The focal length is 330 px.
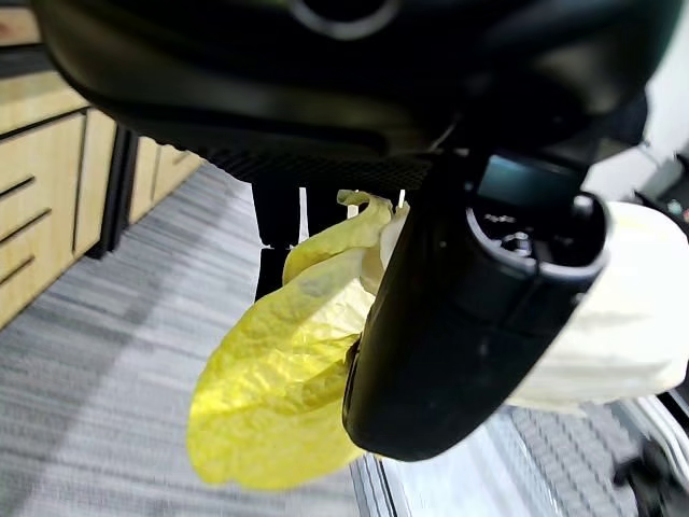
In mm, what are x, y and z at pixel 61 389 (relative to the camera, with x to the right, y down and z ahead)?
(-599, 238, 659)

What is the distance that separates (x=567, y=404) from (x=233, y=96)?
0.409ft

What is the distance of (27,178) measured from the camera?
0.52 m

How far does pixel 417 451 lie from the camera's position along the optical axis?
8.0 centimetres

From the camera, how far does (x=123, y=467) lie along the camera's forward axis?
2.037ft

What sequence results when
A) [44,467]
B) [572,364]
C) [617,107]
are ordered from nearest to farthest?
1. [617,107]
2. [572,364]
3. [44,467]

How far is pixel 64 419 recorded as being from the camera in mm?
627

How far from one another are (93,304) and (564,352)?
1.02 meters

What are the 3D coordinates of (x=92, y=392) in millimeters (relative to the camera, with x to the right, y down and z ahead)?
(-555, 252, 681)

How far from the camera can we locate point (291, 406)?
100 mm

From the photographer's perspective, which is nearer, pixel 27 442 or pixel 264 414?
pixel 264 414

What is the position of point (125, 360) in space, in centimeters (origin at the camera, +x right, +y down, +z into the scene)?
(-54.0, 20.6, 75.9)

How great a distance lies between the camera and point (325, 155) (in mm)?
63

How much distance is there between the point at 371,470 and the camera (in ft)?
2.84

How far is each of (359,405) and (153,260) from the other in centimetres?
111.1

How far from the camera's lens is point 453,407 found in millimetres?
70

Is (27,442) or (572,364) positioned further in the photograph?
(27,442)

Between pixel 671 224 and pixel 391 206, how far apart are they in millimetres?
92

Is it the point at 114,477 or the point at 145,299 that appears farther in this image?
the point at 145,299

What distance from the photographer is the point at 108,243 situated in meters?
0.90

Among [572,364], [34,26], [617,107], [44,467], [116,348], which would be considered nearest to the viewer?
[617,107]

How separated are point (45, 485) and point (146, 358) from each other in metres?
0.28

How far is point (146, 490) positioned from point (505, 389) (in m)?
0.80
